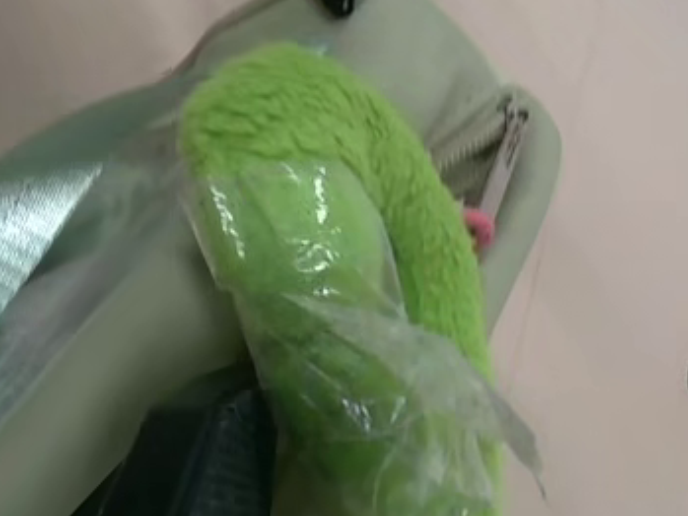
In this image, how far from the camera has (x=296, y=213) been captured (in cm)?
9.3

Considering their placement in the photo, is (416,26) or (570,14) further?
(570,14)

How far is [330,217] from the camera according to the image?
94mm

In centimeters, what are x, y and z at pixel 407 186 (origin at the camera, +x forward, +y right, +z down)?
(10.6, 0.9, -1.0)

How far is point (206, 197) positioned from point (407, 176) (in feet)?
0.092

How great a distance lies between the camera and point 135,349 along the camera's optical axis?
0.102m

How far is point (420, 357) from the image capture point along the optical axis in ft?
0.305

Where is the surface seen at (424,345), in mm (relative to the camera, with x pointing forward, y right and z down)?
(95, 10, 11)

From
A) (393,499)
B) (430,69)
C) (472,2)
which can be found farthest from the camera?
(472,2)

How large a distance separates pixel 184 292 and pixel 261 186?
2.3 cm

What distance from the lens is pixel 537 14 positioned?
0.485 m

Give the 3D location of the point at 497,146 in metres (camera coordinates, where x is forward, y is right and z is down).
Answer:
(0.156, 0.031, -0.022)

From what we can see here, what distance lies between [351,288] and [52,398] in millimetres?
39

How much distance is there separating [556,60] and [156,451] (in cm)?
46.2

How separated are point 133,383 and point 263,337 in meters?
0.020

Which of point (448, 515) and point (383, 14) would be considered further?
point (383, 14)

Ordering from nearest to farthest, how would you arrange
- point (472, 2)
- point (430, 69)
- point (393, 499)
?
point (393, 499) → point (430, 69) → point (472, 2)

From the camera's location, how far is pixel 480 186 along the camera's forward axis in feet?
0.534

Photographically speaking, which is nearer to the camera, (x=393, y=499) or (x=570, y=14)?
(x=393, y=499)

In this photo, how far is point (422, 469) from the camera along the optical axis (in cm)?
8.9

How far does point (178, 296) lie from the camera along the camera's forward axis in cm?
10.5

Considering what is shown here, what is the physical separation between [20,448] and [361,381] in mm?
41

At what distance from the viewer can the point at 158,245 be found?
4.11 inches
